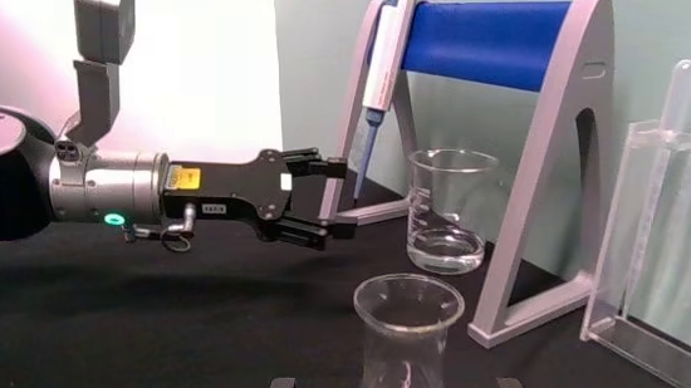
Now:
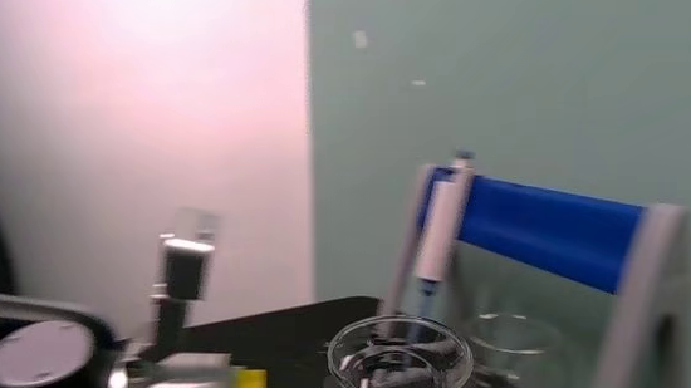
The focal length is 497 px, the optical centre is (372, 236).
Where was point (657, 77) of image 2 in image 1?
out of view
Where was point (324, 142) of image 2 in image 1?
[286, 5]
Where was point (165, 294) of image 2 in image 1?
[79, 56]
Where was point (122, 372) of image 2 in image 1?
[55, 156]
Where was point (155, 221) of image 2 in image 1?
hidden
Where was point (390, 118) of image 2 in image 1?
out of view
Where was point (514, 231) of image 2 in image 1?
[454, 49]
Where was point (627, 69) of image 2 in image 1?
out of view
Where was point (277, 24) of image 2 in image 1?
out of view
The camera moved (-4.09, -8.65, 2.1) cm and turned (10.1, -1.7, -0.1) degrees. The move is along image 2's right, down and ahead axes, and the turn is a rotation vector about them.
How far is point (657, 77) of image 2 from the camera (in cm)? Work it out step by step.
Same point in image 1: out of view, so can't triangulate
Depth ≈ 42.6 cm
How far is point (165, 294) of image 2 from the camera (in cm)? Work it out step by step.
Same point in image 1: (79, 56)
Lens distortion: small
Corrected for the turn = (79, 56) rotated by (-10.1, 1.7, 0.1) degrees = (111, 152)
Shift in y = 152 − 294 = -142 px
Pixels from centre = 152 − 236 = -84 px
Depth = (focal length × move down − pixels from centre × move ahead) ÷ shift = (497 × (-8.65) − (-84) × 2.1) ÷ (-142) = (-4299.05 − (-176.4)) ÷ (-142) = -4122.65 ÷ (-142) = 29.0 cm
